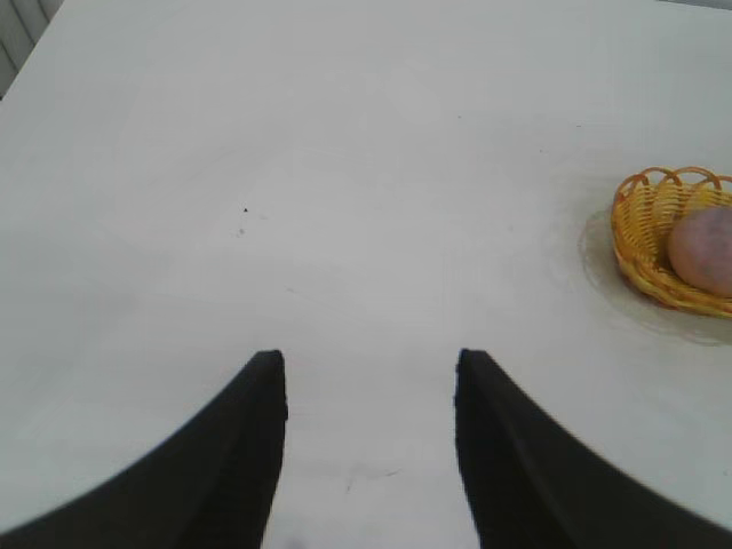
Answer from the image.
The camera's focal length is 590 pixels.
Which of point (272, 510) and point (491, 119) is the camera farther from?
Point (491, 119)
Taking point (577, 230) as the reference, how far behind it is point (472, 66) in depth (cm)? A rough figure will do.
~10 centimeters
Between point (164, 255) and point (341, 173), which is nearer the lens?
Point (164, 255)
